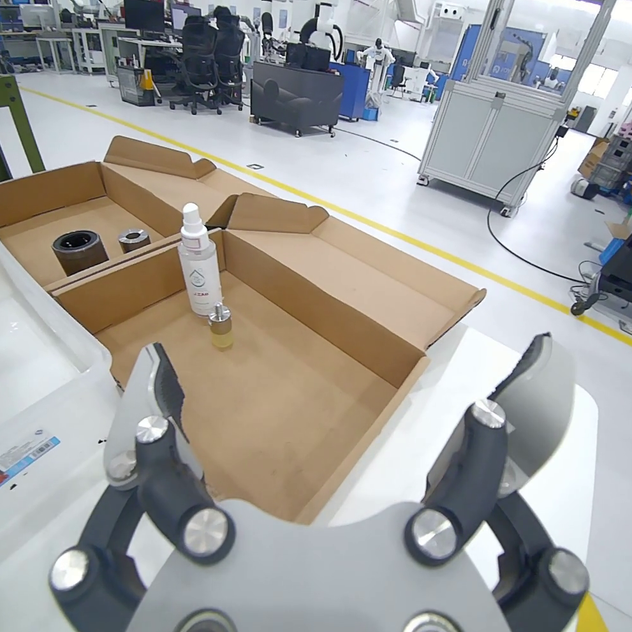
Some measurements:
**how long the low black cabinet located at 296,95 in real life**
1.05 m

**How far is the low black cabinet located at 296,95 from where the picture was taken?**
3.11 m

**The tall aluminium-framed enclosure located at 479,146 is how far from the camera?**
2.51 m

